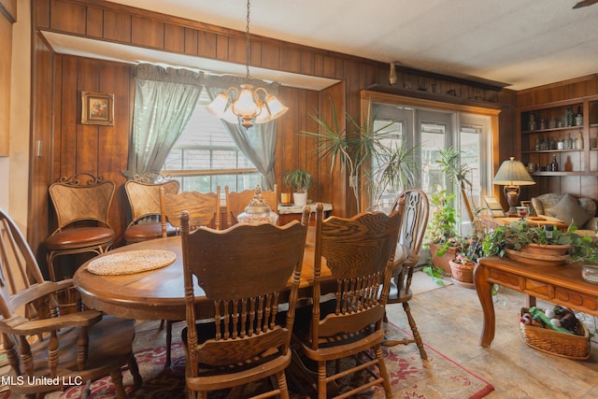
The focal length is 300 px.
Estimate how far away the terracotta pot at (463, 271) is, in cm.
327.9
